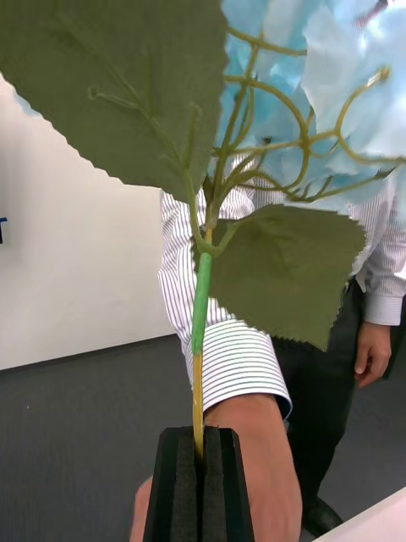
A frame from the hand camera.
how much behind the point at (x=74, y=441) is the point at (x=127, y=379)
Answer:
0.35 meters
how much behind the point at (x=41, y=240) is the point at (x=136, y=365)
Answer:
0.30 meters
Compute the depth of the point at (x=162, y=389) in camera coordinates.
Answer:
1.69 meters
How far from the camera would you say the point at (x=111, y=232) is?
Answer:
1.68 meters
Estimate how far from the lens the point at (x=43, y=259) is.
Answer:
1.58 meters
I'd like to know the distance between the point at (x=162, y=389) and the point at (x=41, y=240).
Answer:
0.94 meters
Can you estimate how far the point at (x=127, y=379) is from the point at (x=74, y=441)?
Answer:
0.41 meters
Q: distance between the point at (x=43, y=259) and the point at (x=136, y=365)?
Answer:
0.75 meters
